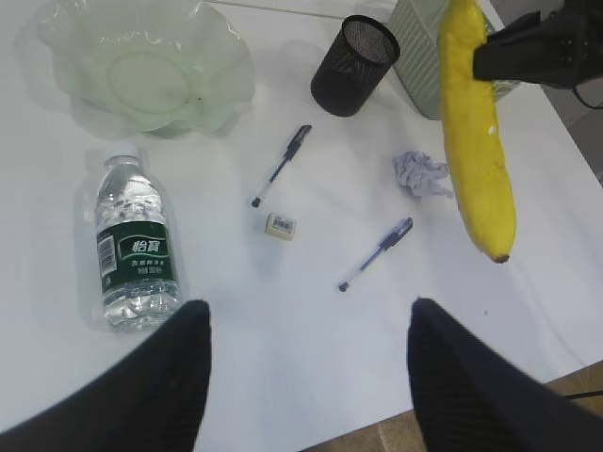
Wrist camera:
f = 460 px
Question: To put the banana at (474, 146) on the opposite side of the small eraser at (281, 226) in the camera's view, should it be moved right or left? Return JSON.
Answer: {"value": "left"}

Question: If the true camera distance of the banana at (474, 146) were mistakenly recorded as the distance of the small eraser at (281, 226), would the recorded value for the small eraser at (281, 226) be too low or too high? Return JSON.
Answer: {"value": "too low"}

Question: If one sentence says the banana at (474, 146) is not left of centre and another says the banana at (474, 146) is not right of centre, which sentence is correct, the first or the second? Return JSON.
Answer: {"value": "the first"}

